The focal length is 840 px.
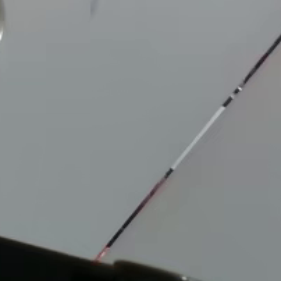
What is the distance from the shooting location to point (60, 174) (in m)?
0.752

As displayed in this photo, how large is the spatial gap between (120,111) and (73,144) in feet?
0.169

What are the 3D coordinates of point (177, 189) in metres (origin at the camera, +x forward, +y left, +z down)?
(0.775, -0.034, 0.045)

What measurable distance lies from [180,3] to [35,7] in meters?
0.130

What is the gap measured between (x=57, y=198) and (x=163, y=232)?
0.100 metres

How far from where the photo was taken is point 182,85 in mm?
772

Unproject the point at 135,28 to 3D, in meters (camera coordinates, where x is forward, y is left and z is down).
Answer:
(0.744, 0.005, -0.097)

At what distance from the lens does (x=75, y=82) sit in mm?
736

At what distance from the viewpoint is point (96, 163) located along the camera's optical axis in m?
0.761

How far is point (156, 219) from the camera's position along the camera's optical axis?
771 mm

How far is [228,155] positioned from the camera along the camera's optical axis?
2.472ft

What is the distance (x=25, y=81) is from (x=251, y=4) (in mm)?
216

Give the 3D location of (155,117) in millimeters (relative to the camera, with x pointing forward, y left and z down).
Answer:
(771, -13, -21)

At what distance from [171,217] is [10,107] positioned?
0.572 feet

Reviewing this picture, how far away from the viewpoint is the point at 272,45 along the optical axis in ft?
2.602

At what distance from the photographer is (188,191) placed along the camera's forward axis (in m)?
0.764

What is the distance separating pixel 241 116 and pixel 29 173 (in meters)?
0.199

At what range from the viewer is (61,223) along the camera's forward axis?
76.3 centimetres
